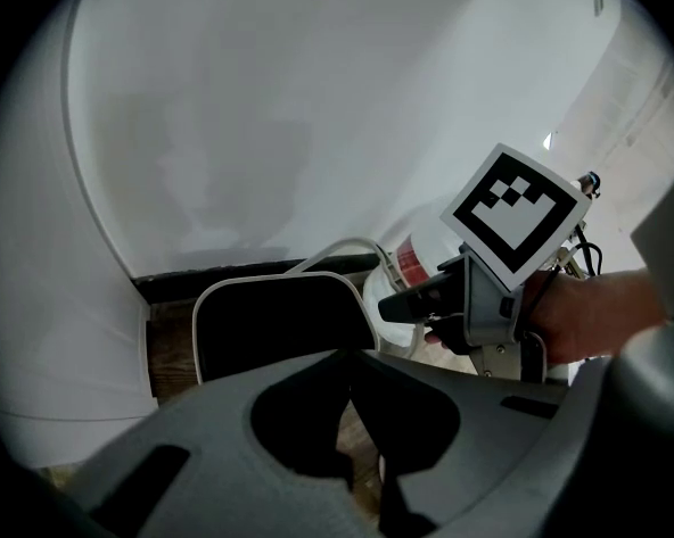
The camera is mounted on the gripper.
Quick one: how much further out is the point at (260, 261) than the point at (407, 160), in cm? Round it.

Approx. 7 centimeters.

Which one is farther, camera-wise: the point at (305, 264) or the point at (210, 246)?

The point at (305, 264).

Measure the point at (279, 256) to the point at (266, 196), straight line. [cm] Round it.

Approx. 16 centimeters.

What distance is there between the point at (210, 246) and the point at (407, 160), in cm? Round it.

Approx. 39 centimeters.

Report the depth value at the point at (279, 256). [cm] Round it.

Approx. 37 centimeters.

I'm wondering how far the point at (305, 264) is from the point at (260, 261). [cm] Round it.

Approx. 11 centimeters.

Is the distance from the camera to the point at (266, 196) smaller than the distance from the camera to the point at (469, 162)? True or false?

True.

